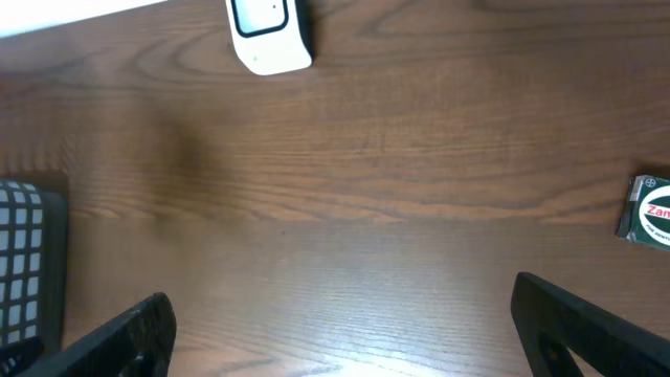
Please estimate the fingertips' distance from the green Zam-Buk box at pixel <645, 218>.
362 millimeters away.

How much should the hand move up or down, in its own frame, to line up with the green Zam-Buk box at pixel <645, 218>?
Move the gripper 84 millimeters down.

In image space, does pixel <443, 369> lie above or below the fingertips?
In the photo, pixel <443, 369> is below the fingertips.

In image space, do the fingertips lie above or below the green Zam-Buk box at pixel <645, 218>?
In the camera image, the fingertips are below the green Zam-Buk box at pixel <645, 218>.

